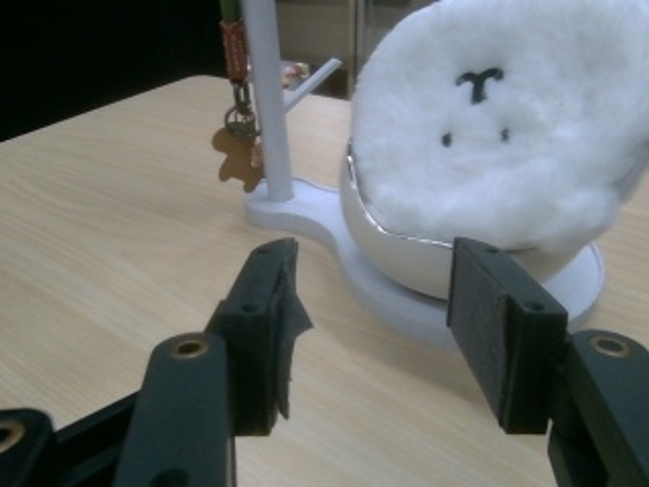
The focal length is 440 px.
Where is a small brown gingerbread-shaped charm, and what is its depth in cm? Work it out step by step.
Position in the image: (240, 147)
Edges: (224, 162), (260, 154)
Span in pixels = √((260 − 224)² + (162 − 154)²) = 37 px
True span ≈ 2.6 cm
Distance from the camera = focal length × true span / span in pixels = 440 × 2.6 / 37 = 30.9 cm
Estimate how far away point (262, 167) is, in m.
0.330
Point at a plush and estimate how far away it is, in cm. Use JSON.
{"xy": [522, 96], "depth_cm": 19.1}
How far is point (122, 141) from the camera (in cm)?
46.5
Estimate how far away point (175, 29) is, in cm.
112.4
